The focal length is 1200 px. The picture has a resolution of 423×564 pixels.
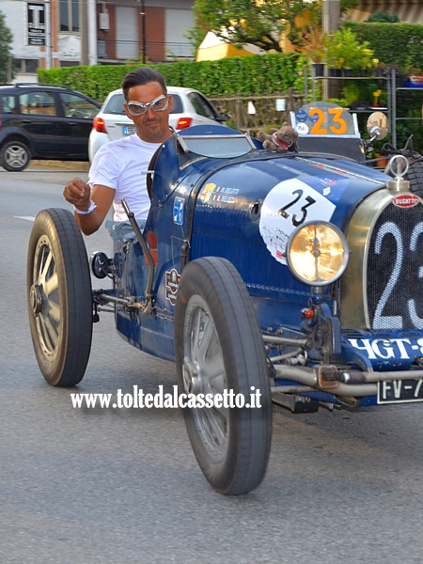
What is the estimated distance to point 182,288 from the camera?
4.36 meters

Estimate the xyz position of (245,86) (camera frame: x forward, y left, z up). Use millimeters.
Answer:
(22812, -652, 3707)

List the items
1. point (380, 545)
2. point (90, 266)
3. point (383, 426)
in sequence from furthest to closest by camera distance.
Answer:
point (90, 266) → point (383, 426) → point (380, 545)

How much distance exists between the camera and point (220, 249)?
486 cm

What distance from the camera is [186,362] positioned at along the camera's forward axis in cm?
439

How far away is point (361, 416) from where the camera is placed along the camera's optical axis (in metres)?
5.39

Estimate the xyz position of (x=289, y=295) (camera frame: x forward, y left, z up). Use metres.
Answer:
(4.49, -0.29, -0.05)

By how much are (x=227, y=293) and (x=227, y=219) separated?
0.81m

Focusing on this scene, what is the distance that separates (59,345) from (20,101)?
55.4 ft

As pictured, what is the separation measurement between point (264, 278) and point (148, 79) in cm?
163

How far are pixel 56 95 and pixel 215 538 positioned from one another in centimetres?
1906

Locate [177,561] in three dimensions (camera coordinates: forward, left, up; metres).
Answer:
(3.55, 0.10, -0.83)

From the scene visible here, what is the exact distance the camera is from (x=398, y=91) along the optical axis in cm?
2053

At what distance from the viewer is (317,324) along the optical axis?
4191 mm

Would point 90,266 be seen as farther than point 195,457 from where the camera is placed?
Yes

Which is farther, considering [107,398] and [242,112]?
[242,112]

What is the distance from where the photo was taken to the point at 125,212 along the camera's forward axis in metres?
5.73

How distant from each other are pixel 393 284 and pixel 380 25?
54.7 feet

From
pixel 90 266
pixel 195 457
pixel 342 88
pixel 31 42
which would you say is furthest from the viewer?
pixel 31 42

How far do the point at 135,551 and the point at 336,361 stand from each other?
3.28 ft

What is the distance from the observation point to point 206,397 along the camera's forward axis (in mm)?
4246

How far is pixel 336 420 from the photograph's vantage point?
5.31 meters

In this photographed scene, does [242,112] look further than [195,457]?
Yes
